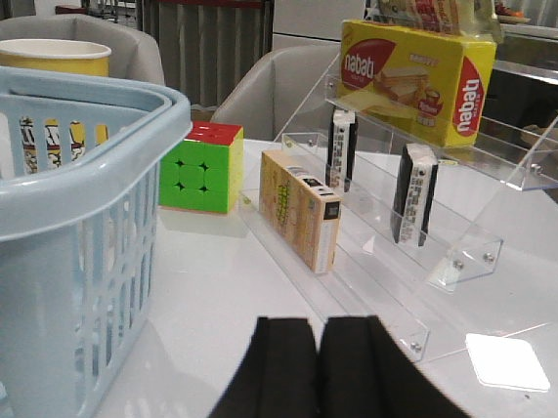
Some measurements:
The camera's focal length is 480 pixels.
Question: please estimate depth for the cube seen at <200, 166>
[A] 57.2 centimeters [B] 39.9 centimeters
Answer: [A] 57.2 centimeters

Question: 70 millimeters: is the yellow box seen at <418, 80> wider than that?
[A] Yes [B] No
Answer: [A] Yes

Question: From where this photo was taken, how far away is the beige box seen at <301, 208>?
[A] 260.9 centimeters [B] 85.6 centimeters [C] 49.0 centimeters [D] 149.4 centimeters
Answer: [C] 49.0 centimeters

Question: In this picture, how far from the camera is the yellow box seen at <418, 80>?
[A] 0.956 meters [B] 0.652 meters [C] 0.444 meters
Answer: [C] 0.444 meters

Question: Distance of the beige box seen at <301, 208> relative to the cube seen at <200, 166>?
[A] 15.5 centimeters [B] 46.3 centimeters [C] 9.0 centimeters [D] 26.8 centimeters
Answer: [A] 15.5 centimeters

